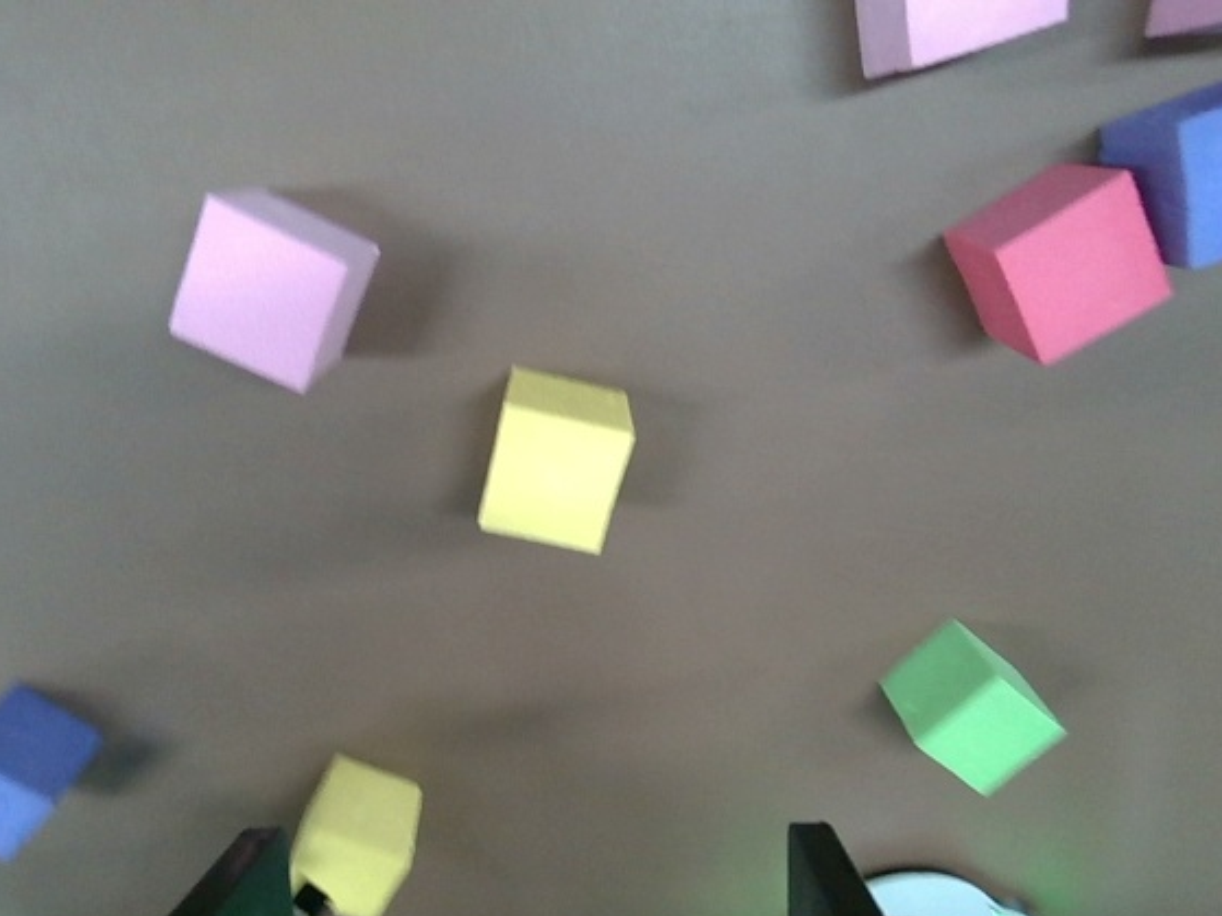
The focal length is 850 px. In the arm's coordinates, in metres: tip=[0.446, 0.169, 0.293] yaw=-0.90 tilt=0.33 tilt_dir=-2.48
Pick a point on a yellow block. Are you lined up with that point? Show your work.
Yellow block: at (565, 436)
Spot straight below the gripper: (567, 432)
Error right in the image ≈ 0.000 m
Error up in the image ≈ -0.002 m
Image right, in the arm's axes = (cos(yaw), sin(yaw)) = (cos(-0.90), sin(-0.90)) = (0.622, -0.783)
Image up, in the arm's axes = (-sin(yaw), cos(yaw)) = (0.783, 0.622)
Move = error right × image right + error up × image up = 0.000 × (0.622, -0.783) + (-0.002) × (0.783, 0.622) = (-0.002, -0.001) m
Target = tip + move = (0.446, 0.169) + (-0.002, -0.001) = (0.444, 0.168) m
Length of the move = √((-0.002)² + (-0.001)²) = 0.002 m
Lined up (within 0.02 m)? 0.002 < 0.02, so yes
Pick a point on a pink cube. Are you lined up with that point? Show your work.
Pink cube: at (906, 33)
Spot straight below the gripper: (567, 432)
Error right in the image ≈ 0.134 m
Error up in the image ≈ 0.155 m
Image right, in the arm's axes = (cos(yaw), sin(yaw)) = (cos(-0.90), sin(-0.90)) = (0.622, -0.783)
Image up, in the arm's axes = (-sin(yaw), cos(yaw)) = (0.783, 0.622)
Move = error right × image right + error up × image up = 0.134 × (0.622, -0.783) + 0.155 × (0.783, 0.622) = (0.205, -0.009) m
Target = tip + move = (0.446, 0.169) + (0.205, -0.009) = (0.651, 0.160) m
Length of the move = √(0.205² + (-0.009)²) = 0.205 m
Lined up (within 0.02 m)? 0.205 ≥ 0.02, so no
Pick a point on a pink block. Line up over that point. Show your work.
Pink block: at (274, 283)
Spot straight below the gripper: (567, 432)
Error right in the image ≈ -0.117 m
Error up in the image ≈ 0.068 m
Image right, in the arm's axes = (cos(yaw), sin(yaw)) = (cos(-0.90), sin(-0.90)) = (0.622, -0.783)
Image up, in the arm's axes = (-sin(yaw), cos(yaw)) = (0.783, 0.622)
Move = error right × image right + error up × image up = -0.117 × (0.622, -0.783) + 0.068 × (0.783, 0.622) = (-0.020, 0.134) m
Target = tip + move = (0.446, 0.169) + (-0.020, 0.134) = (0.426, 0.303) m
Length of the move = √((-0.020)² + 0.134²) = 0.135 m
Lined up before moving (within 0.02 m)? 0.135 ≥ 0.02, so no
